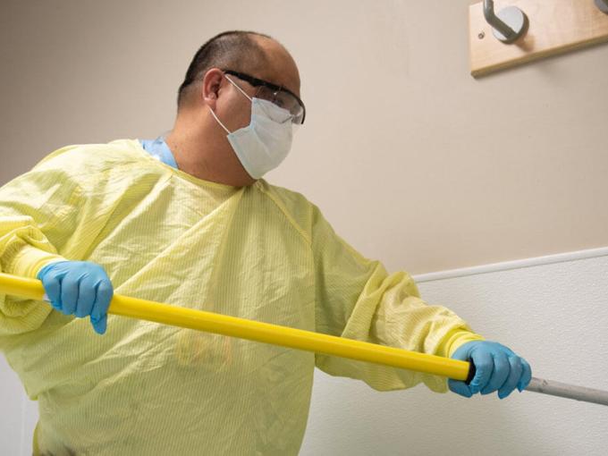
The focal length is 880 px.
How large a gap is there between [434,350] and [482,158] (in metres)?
0.50

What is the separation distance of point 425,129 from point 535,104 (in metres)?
0.25

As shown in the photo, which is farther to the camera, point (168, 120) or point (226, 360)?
point (168, 120)

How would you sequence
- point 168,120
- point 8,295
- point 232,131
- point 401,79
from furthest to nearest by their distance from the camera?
1. point 168,120
2. point 401,79
3. point 232,131
4. point 8,295

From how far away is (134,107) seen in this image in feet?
7.99

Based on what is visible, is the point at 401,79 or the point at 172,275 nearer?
the point at 172,275

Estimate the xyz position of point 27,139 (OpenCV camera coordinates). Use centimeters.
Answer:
(-83, -26, 269)

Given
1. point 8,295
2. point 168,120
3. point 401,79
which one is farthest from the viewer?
point 168,120

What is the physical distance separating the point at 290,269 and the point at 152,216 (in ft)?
0.85

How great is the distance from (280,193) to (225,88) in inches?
8.9

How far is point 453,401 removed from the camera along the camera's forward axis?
168 centimetres

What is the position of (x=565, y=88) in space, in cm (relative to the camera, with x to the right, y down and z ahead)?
(51, -27, 169)

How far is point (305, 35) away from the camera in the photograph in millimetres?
2130

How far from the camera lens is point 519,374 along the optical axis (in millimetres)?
1342

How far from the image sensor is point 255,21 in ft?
7.34

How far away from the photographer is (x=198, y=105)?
1.70 metres

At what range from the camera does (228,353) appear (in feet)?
4.73

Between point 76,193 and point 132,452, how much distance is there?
436mm

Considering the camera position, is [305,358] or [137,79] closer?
[305,358]

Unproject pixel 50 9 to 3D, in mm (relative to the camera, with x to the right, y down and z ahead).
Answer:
(-783, -677, 2773)

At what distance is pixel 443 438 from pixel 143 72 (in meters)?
1.34

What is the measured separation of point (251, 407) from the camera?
4.73ft

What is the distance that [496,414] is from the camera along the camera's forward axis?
1.61 metres
